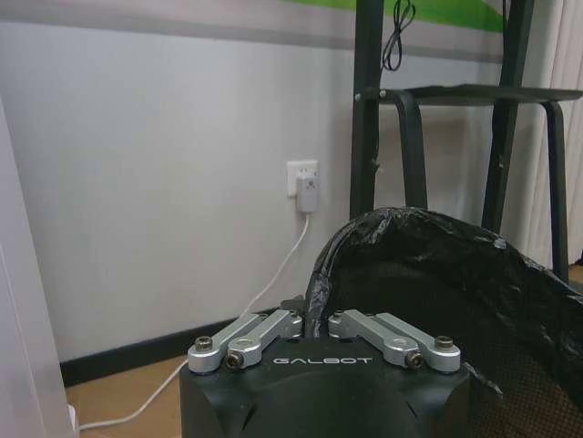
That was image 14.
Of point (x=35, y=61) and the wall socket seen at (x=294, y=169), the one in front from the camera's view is point (x=35, y=61).
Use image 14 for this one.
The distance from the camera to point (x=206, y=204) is 31.0 inches.
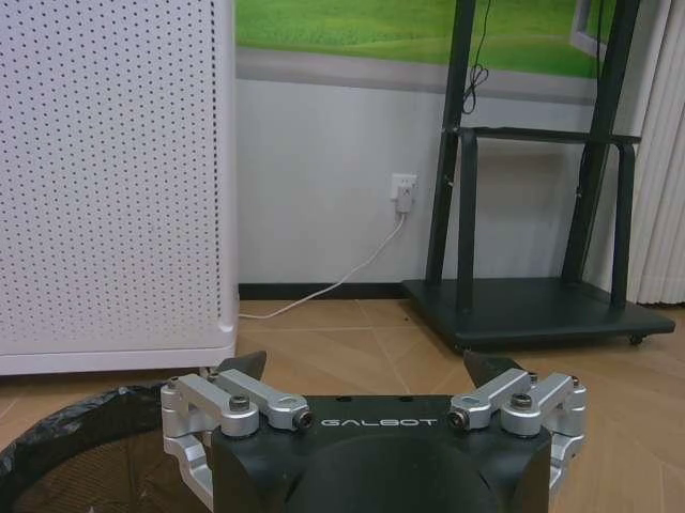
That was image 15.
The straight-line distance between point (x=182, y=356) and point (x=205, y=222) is 11.3 inches.
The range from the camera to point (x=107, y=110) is 28.4 inches.
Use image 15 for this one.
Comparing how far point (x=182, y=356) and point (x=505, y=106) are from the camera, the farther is point (x=505, y=106).
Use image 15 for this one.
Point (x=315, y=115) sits 50.4 inches from the camera.
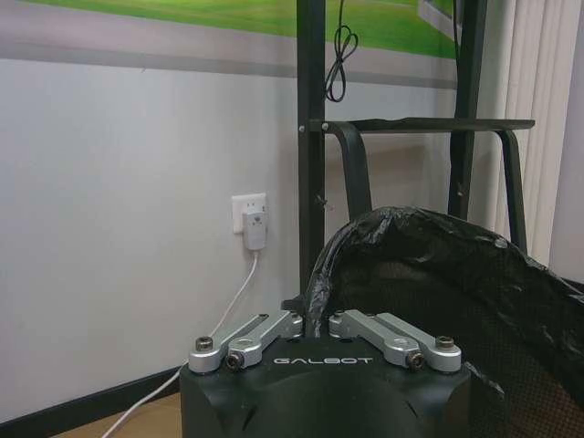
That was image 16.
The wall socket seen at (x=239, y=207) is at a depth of 31.5 inches.
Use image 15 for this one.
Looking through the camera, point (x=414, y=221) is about 56.4 inches away.
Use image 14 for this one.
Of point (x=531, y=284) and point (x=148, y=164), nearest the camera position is point (x=531, y=284).
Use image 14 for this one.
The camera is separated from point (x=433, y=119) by 40.5 inches.
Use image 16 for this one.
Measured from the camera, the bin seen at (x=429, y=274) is 11.2 inches away.
